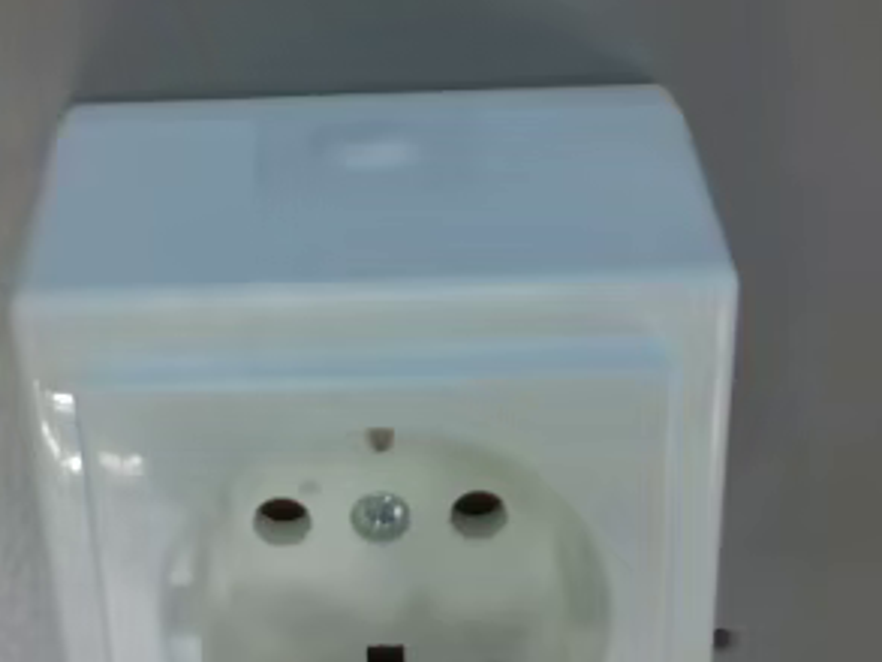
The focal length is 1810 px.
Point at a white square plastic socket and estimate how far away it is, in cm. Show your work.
Pixel: (302, 308)
Endpoints: (41, 474), (724, 456)
Apparent span = sqrt((724 - 41)**2 + (474 - 456)**2) = 683 px
True span ~ 5.9 cm
Depth = focal length * true span / apparent span = 1810 * 5.9 / 683 = 15.6 cm
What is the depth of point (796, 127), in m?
0.188
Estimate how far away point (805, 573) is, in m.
0.217
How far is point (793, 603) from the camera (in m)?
0.219
